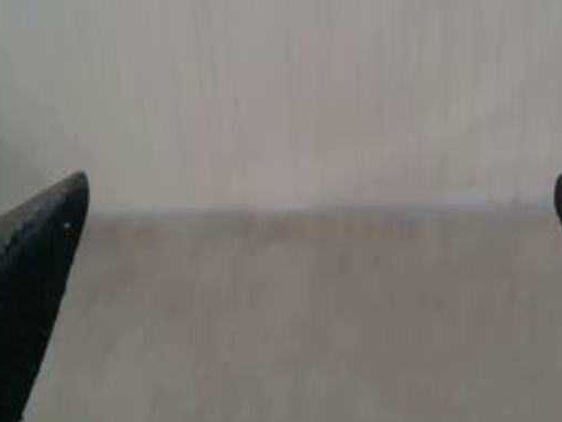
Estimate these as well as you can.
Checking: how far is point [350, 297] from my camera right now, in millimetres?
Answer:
835 millimeters.
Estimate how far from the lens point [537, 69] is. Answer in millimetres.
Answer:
773 millimeters.
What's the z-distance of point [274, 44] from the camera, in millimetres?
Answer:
788 millimeters.
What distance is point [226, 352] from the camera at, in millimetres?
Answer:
753 millimeters.
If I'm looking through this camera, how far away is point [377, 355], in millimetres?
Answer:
735 millimeters.
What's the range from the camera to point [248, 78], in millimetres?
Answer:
808 millimeters.
